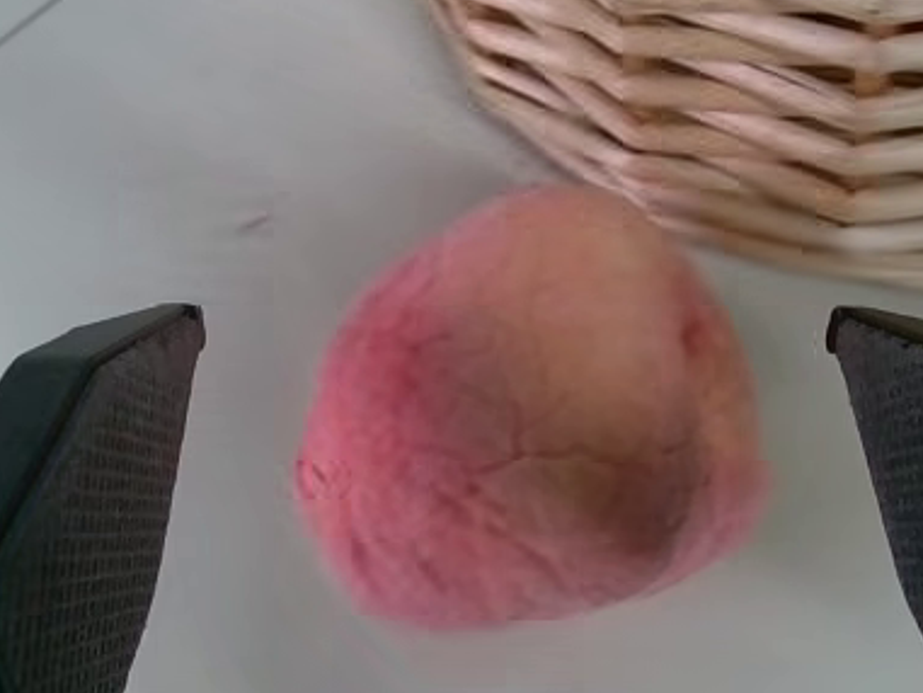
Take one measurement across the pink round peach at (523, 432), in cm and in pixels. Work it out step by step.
True size ~ 5.5 cm
Opposite edges: (428, 242), (609, 604)
Apparent size = sqrt((609 - 428)**2 + (604 - 242)**2) = 405 px
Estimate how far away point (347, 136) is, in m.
0.20
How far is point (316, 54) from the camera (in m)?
0.21
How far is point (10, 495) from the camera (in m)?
0.06
